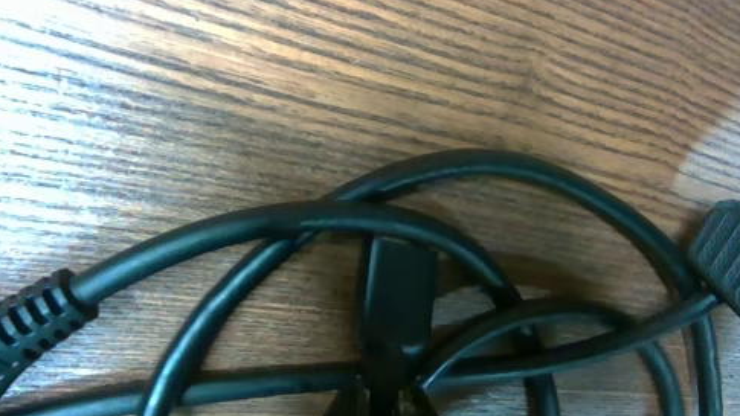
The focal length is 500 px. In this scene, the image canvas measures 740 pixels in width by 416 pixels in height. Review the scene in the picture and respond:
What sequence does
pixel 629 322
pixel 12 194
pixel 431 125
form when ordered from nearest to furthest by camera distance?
pixel 12 194 < pixel 431 125 < pixel 629 322

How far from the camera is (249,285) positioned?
0.093 m

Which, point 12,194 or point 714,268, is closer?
point 12,194

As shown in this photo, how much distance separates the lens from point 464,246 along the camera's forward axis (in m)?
0.104

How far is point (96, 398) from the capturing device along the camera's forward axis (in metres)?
0.089

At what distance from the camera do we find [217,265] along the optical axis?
94 millimetres

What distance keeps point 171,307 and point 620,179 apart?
105 mm

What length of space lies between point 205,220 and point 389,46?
0.158ft

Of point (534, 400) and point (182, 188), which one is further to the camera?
point (534, 400)

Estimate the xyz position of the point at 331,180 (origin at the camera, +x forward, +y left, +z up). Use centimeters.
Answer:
(9.8, 0.7, 0.5)

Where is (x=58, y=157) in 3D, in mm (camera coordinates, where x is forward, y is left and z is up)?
(84, 52, 8)

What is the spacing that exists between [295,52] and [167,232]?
0.131 feet

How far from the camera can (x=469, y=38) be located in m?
0.103

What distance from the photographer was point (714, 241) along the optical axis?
116mm

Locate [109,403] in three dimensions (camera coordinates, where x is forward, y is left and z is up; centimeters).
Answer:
(8.9, 4.7, -3.5)

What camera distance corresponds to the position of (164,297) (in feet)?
0.302

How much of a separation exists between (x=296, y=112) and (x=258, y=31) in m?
0.015

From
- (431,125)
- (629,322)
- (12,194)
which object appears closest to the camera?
(12,194)

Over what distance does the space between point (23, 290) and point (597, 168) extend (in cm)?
12.0

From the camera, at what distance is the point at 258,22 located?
91mm

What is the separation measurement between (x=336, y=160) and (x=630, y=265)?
0.269 feet

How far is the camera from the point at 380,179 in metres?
0.099

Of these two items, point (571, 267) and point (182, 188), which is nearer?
point (182, 188)
